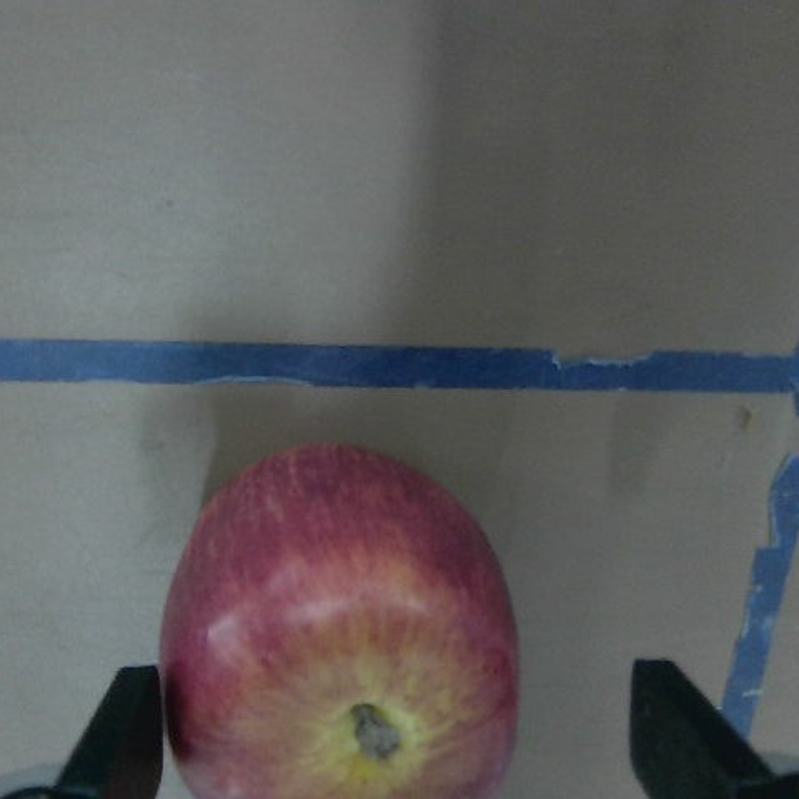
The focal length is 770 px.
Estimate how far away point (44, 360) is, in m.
0.175
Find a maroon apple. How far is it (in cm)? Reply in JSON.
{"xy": [338, 645], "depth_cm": 13.1}
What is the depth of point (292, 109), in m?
0.160
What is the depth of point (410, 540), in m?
0.142
